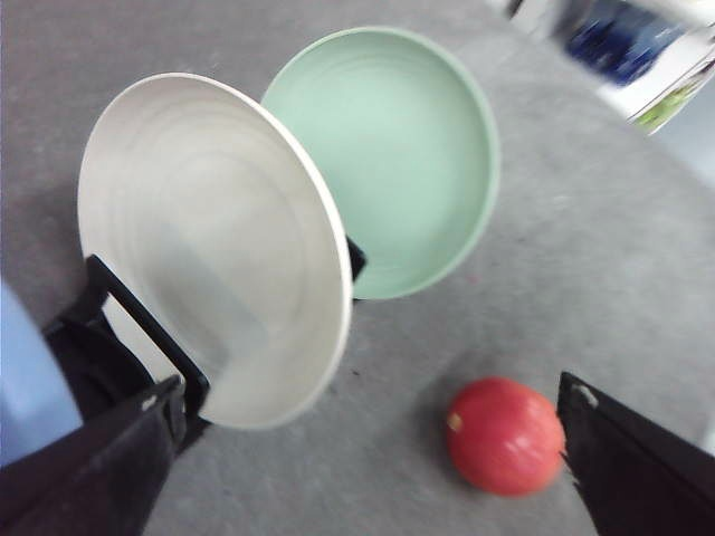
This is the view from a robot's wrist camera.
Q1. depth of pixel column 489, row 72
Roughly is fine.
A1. 71 cm

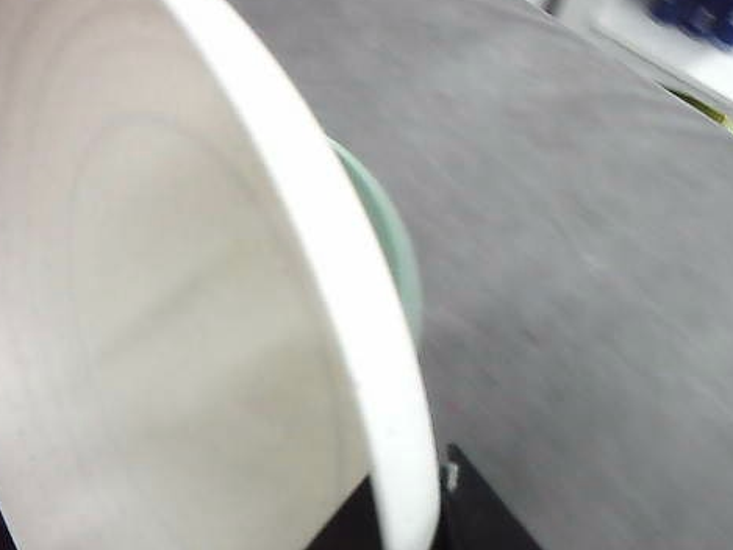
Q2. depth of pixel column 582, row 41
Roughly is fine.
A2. 78 cm

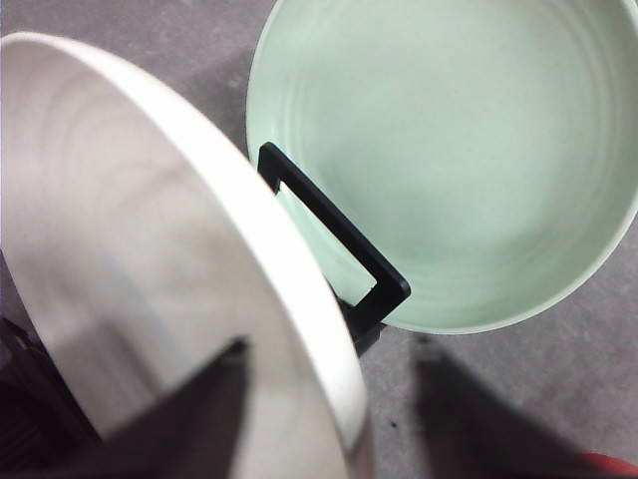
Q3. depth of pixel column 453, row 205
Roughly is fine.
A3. 24 cm

